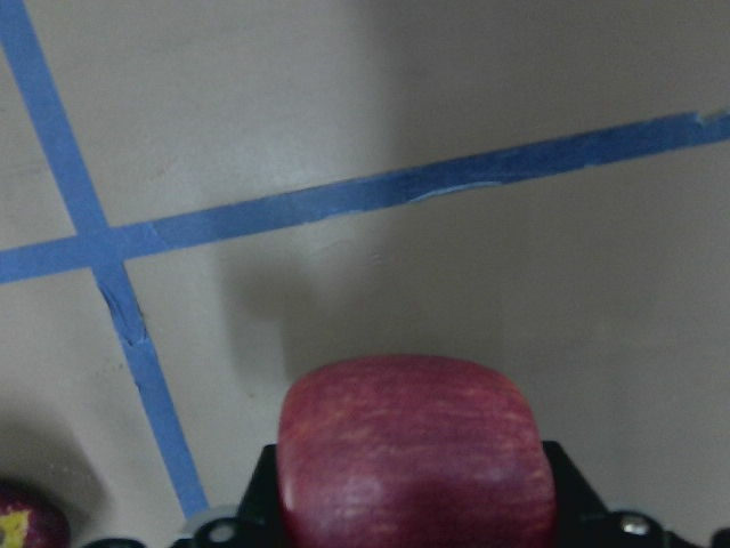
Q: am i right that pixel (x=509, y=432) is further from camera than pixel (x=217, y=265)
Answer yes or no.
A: no
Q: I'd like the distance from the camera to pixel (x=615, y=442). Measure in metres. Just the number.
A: 0.184
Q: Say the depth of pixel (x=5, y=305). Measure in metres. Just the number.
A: 0.164
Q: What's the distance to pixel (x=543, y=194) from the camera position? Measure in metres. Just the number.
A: 0.155
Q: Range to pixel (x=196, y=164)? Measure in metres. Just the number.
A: 0.151
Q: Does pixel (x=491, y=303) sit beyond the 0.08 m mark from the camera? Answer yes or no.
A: yes
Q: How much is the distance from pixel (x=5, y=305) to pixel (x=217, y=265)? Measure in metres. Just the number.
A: 0.068
